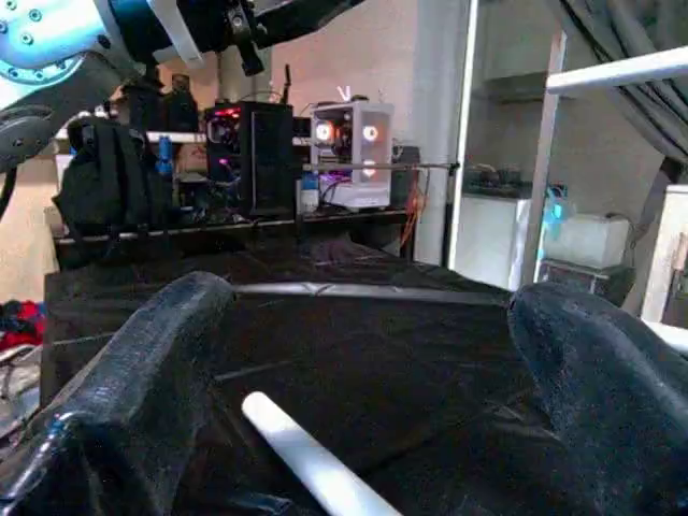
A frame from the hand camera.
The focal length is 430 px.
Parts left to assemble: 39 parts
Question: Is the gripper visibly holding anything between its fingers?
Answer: No, nothing it visibly grips

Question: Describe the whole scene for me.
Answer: Two dark gripper fingers frame a surface covered in black material, with a white rod at the bottom of the view. Behind it, a shelf holds a black backpack and two lit computer cases, one black and one white. Part of a robot arm is at the upper left, and white bars and a grey curtain are on the right.

Question: camera to the leg @ [313, 463] distance pls
Tell me briefly.
Answer: Its depth is about 29.2 cm.

Question: how far between the leg @ [313, 463] and point [601, 390]
Tell me briefly.
Answer: Close to 26.0 cm.

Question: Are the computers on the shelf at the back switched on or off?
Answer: On, with lights glowing

Question: I'm trying to figure out if point [371, 477] or point [557, 346] is closer to the camera. Which? Tell me briefly.
Answer: Point [557, 346] is the nearer one.

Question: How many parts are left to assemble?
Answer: 39 parts

